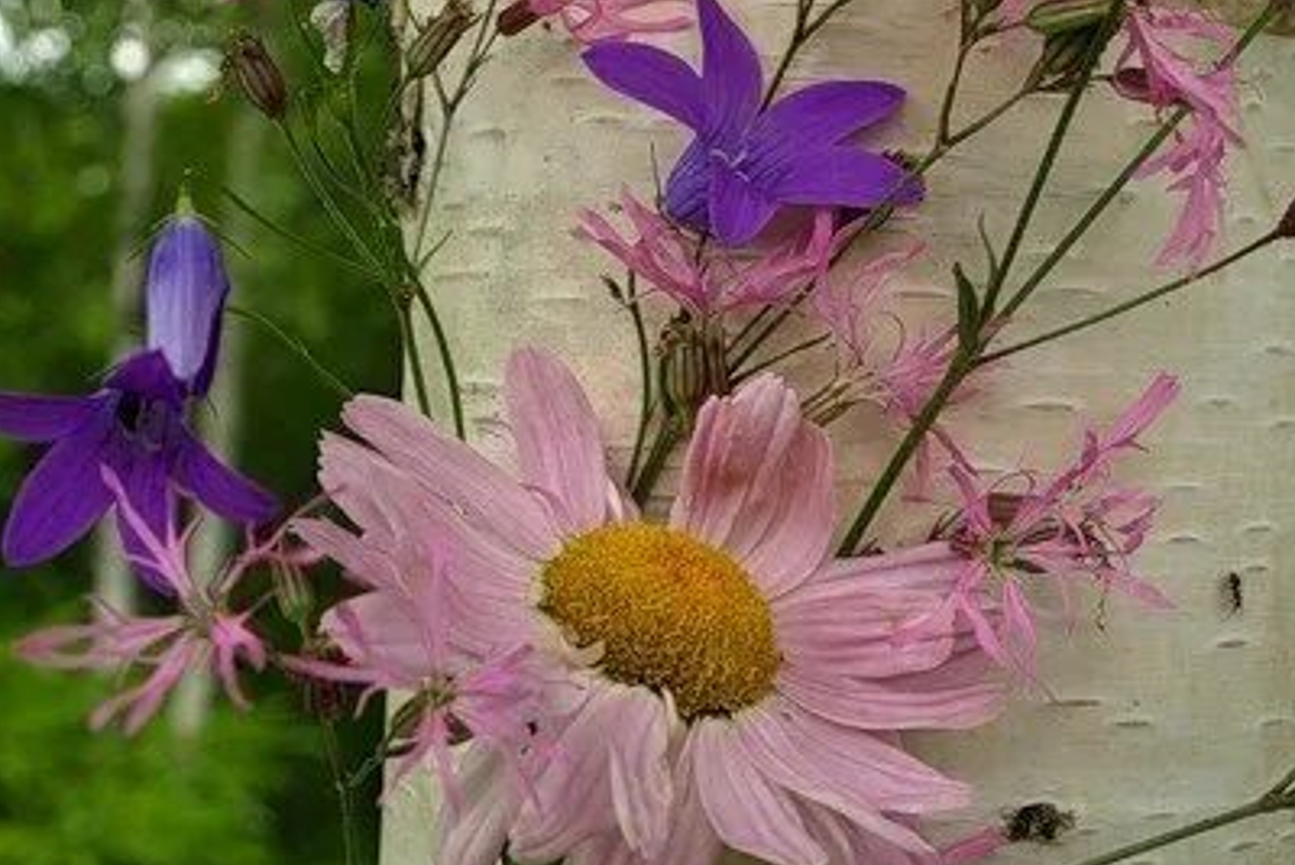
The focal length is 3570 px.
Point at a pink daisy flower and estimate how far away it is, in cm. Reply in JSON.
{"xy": [668, 652], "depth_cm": 32.5}
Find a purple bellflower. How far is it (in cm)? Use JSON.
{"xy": [131, 422], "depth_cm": 37.4}
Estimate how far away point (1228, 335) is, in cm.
36.0
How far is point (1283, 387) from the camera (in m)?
0.366
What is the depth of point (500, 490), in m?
0.333
